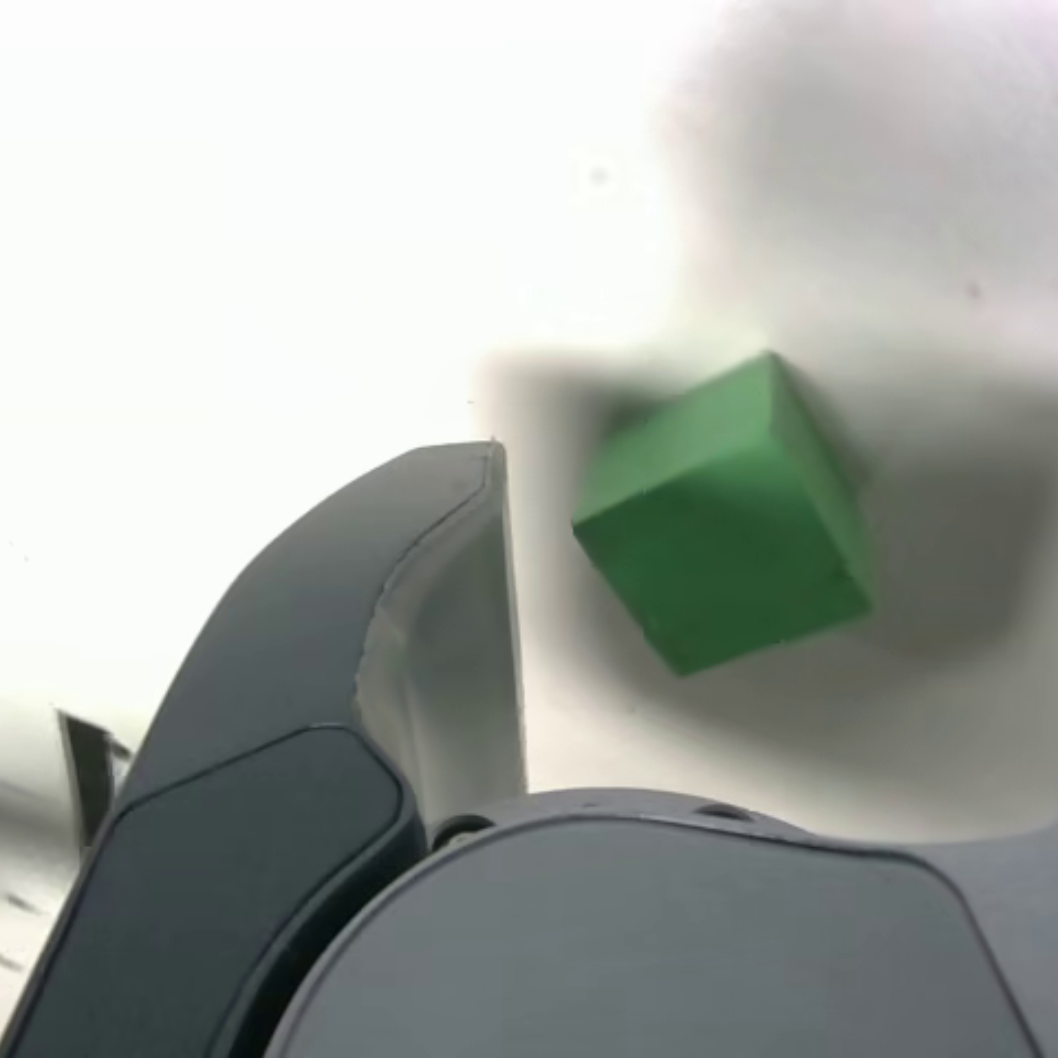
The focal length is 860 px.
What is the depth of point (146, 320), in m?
0.205
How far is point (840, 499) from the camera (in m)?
0.165
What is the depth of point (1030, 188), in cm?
14.4
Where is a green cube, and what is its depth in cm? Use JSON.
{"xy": [726, 512], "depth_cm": 14.7}
